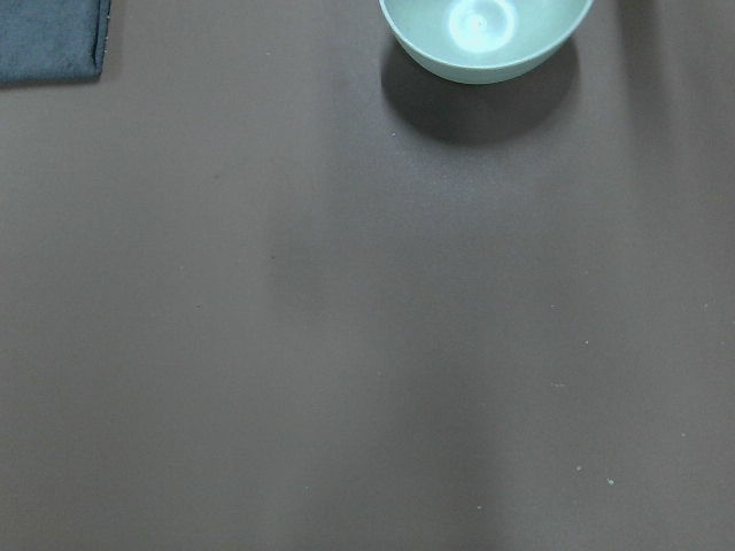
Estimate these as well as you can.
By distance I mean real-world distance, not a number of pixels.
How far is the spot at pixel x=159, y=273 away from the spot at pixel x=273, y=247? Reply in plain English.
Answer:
~8.7 centimetres
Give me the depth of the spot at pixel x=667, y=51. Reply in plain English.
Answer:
I'd say 35.7 centimetres.
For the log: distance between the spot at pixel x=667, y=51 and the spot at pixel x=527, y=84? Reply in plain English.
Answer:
~9.4 centimetres
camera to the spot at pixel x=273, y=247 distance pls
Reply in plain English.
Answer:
About 37.5 centimetres.
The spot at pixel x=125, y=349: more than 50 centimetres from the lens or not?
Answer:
No
